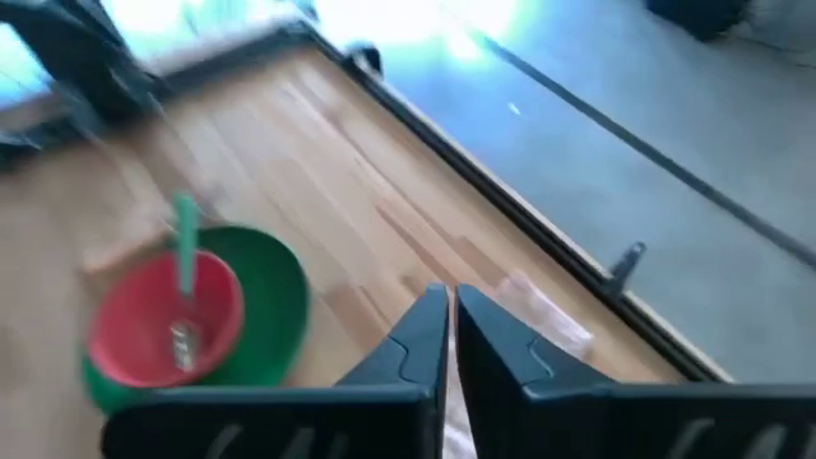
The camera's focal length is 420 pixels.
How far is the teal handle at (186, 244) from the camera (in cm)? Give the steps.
Actual span ≈ 11.4 cm
Edges: (186, 194), (186, 296)
Apparent span = 296 - 194 = 102 px
Depth = focal length * actual span / apparent span = 420 * 11.4 / 102 = 46.9 cm
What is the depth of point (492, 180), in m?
0.624
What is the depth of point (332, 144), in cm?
67.7
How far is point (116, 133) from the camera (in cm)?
68.4
